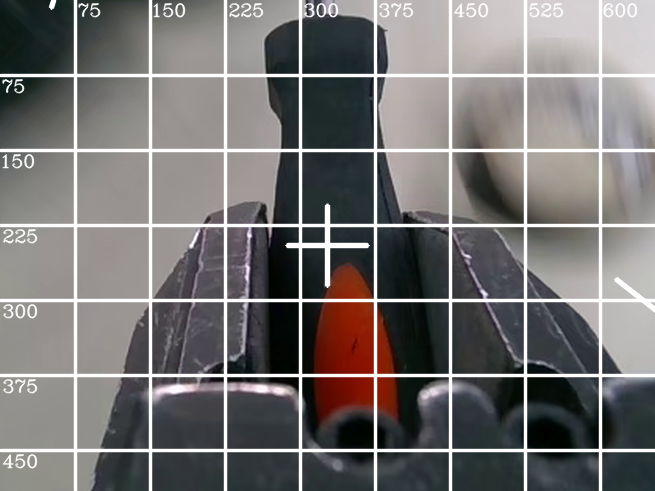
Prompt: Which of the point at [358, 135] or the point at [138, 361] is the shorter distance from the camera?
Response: point at [138, 361]

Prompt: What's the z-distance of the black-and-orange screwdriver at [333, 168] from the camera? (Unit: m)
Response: 0.089

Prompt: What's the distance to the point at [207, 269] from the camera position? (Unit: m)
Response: 0.072

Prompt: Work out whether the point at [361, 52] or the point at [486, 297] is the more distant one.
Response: point at [361, 52]

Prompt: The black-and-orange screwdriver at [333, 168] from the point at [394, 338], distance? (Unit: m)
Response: 0.026

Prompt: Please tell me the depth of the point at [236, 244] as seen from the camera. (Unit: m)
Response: 0.078

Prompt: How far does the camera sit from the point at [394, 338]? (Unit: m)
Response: 0.078

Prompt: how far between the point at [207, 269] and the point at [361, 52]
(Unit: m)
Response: 0.046

